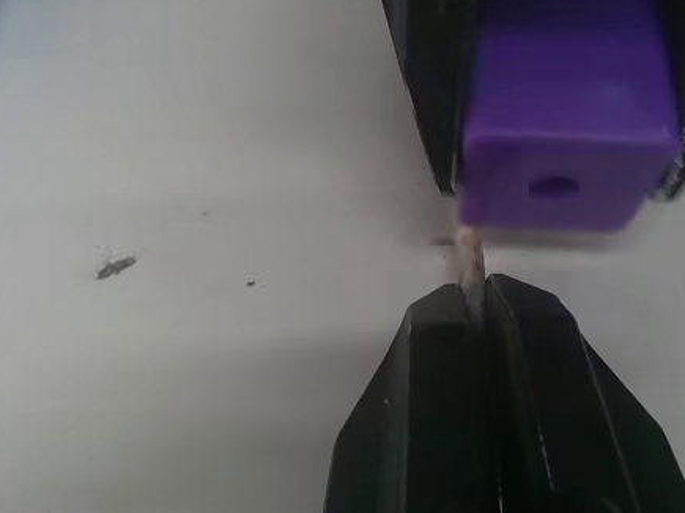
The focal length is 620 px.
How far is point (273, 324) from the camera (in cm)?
10.8
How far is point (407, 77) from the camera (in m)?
0.080
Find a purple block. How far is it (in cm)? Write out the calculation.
Position in the image: (572, 126)
Edges: (470, 98), (675, 107)
Size in the image = √((675 − 470)² + (107 − 98)²) = 205 px
Actual size ≈ 2.6 cm
Distance from the camera = focal length × actual size ÷ size in the image = 620 × 2.6 ÷ 205 = 7.9 cm
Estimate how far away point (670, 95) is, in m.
0.079
